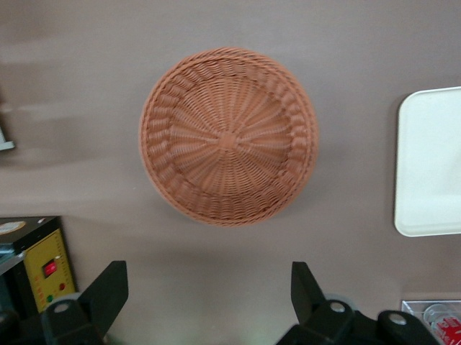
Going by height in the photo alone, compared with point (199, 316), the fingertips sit higher.
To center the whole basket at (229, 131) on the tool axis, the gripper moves 0.9cm to the right and 7.6cm up.
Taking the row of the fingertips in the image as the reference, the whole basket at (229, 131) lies above it.
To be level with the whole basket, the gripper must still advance 34.5cm.
